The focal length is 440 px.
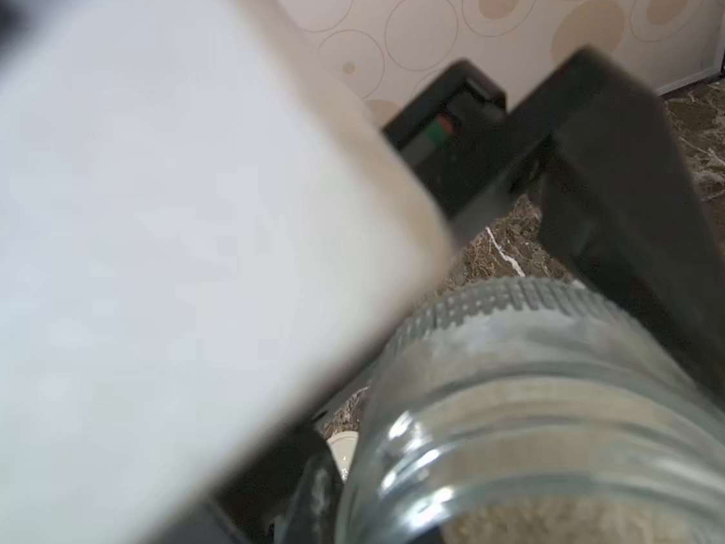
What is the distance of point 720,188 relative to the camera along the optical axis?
0.52 meters

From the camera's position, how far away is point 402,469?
0.260ft

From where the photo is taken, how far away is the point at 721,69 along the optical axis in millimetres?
658

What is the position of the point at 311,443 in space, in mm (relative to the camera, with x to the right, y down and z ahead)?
(-11, 35, 100)

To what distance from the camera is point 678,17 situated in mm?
604

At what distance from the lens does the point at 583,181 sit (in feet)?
0.27

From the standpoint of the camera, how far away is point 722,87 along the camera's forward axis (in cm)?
59.6

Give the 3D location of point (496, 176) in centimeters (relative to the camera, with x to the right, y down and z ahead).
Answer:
(2.7, -1.8, 8.5)

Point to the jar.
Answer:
(546, 447)

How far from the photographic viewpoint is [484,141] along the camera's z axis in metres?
0.09

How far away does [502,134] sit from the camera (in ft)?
0.28
